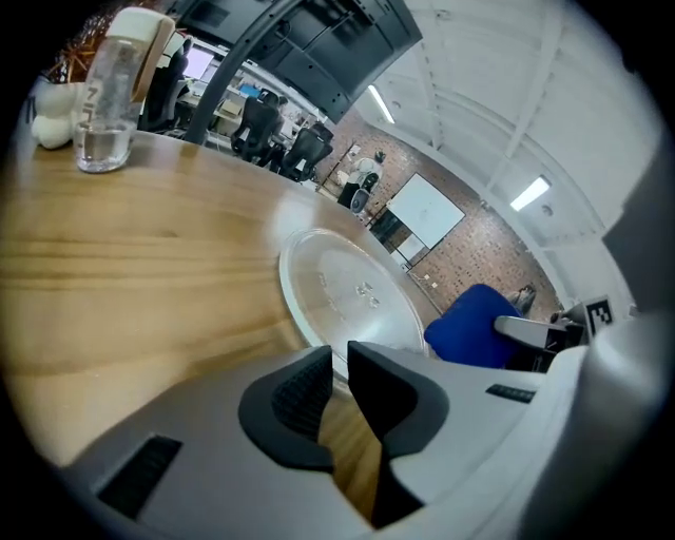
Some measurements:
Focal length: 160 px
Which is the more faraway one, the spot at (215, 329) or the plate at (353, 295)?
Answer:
The plate at (353, 295)
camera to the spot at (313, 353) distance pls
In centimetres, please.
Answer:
9.4 centimeters
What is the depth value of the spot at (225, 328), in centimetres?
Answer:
7.9 centimeters
